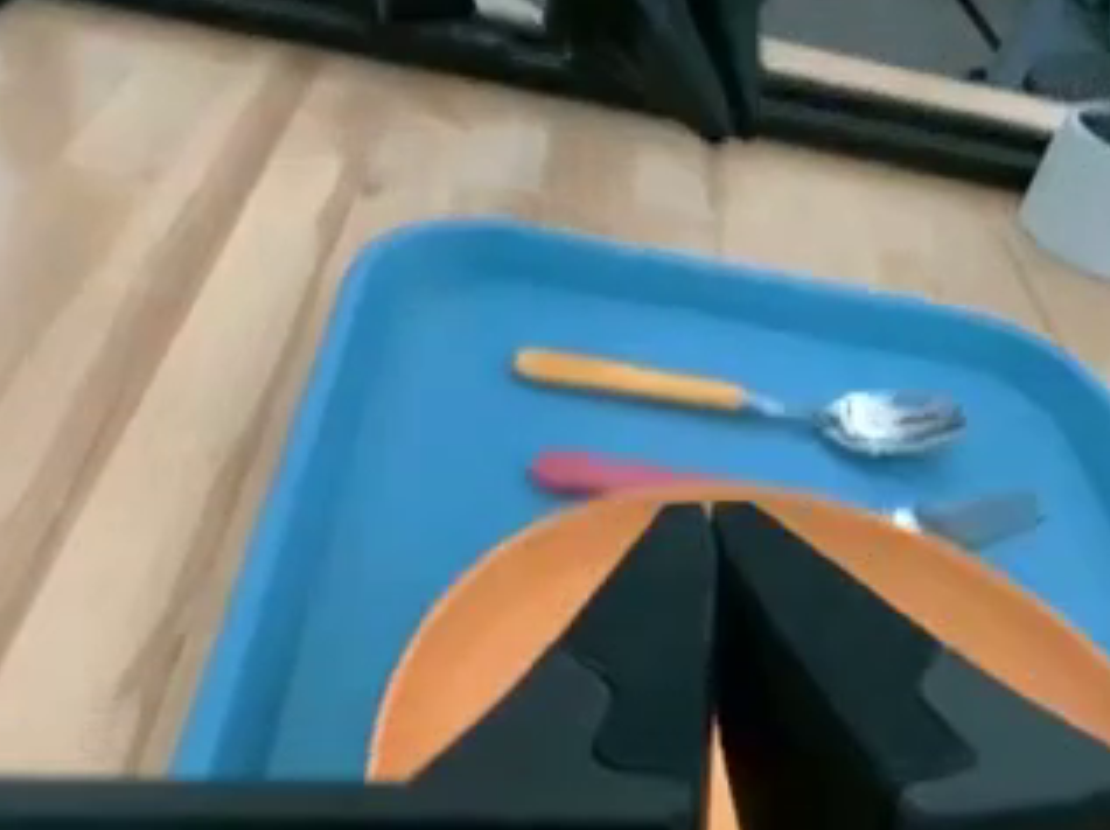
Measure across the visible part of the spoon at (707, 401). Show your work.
Actual size ≈ 17.2 cm
Edges: (541, 383), (958, 430)
Size in pixels = sqrt((958 - 541)^2 + (430 - 383)^2) = 420 px
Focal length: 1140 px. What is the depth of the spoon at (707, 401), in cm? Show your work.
Depth = focal length * actual size / size in pixels = 1140 * 17.2 / 420 = 46.7 cm
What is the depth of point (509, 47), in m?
0.672
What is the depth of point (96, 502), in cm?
36.4
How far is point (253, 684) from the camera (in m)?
0.304
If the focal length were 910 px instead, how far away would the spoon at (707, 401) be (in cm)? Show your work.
Depth = focal length * actual size / size in pixels = 910 * 17.2 / 420 = 37.3 cm
